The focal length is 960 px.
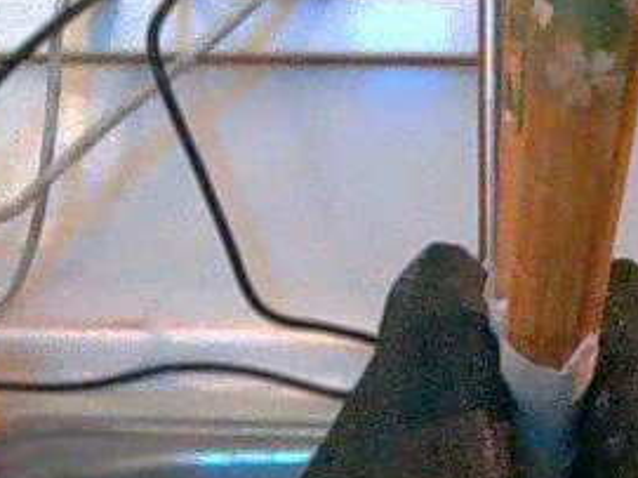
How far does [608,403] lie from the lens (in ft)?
0.237

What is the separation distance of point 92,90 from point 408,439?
514mm

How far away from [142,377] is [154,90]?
16.8 centimetres

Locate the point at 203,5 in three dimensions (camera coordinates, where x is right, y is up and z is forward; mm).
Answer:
(-61, 128, 528)

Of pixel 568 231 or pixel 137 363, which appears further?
pixel 137 363

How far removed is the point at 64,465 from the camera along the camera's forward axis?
1.542 feet

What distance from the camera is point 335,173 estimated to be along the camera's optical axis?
54.3 centimetres

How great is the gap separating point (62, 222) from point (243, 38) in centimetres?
15.0

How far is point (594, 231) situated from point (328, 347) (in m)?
0.481

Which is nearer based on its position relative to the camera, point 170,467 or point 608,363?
point 608,363

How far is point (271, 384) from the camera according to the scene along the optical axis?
547 mm

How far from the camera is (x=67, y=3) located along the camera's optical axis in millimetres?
529

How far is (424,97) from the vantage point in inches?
20.92

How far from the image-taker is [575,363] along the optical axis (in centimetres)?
7.2

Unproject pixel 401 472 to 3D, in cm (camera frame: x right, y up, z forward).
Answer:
(0.6, -1.6, 6.5)

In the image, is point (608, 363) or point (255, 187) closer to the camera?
point (608, 363)

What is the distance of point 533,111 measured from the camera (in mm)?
61

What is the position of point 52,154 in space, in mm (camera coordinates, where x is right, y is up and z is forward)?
(-144, 47, 543)

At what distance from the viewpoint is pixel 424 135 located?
20.97 inches

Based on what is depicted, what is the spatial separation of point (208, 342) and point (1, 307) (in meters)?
0.123

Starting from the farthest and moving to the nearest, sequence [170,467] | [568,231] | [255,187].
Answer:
[255,187] > [170,467] > [568,231]

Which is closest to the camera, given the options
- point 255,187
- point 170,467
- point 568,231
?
point 568,231

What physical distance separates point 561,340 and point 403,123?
472 mm
